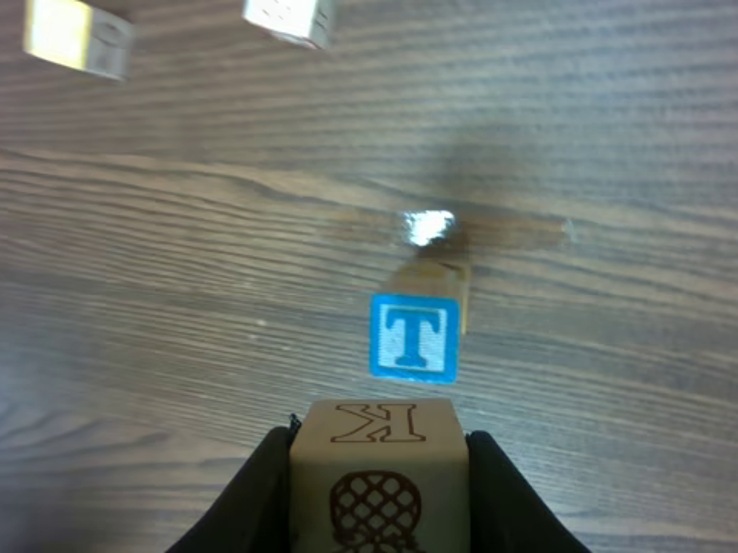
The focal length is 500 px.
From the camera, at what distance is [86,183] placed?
0.954 ft

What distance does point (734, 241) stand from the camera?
21.8 centimetres

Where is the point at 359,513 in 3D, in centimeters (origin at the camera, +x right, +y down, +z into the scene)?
(-0.1, 3.7, 7.8)

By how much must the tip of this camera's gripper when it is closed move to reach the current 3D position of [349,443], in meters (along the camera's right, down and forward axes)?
(-0.008, -0.007, -0.013)

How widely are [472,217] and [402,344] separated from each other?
10.0 cm

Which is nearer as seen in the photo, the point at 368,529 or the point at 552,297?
the point at 368,529

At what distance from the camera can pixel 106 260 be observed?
29.9 centimetres

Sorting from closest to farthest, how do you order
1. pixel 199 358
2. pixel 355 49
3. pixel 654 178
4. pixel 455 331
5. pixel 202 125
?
pixel 455 331 < pixel 654 178 < pixel 355 49 < pixel 202 125 < pixel 199 358

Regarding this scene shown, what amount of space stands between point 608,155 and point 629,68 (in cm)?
3.9

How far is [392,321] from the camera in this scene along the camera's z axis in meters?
0.168

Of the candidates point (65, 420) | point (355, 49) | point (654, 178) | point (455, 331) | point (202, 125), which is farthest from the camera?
point (65, 420)

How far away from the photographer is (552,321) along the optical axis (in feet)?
0.803

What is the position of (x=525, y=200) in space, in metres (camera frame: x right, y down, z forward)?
(0.075, -0.037, 0.236)

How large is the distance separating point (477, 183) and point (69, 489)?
0.330 m

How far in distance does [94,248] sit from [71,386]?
94 mm

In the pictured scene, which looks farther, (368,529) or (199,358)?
(199,358)

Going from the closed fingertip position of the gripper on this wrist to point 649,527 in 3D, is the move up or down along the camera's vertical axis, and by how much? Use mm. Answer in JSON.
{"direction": "down", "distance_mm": 98}

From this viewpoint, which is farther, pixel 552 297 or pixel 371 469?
pixel 552 297

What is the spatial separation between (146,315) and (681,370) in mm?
291

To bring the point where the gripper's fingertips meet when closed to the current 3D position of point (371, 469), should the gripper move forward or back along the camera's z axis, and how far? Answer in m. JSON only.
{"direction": "back", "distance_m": 0.017}

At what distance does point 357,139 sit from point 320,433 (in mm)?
190

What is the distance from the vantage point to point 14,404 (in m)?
0.338

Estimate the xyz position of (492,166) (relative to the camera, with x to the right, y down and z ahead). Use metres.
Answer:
(0.060, -0.053, 0.237)

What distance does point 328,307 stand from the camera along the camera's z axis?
0.892 feet

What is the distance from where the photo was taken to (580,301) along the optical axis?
24.0 cm

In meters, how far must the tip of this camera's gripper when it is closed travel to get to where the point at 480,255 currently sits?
0.166

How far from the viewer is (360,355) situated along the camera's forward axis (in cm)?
27.3
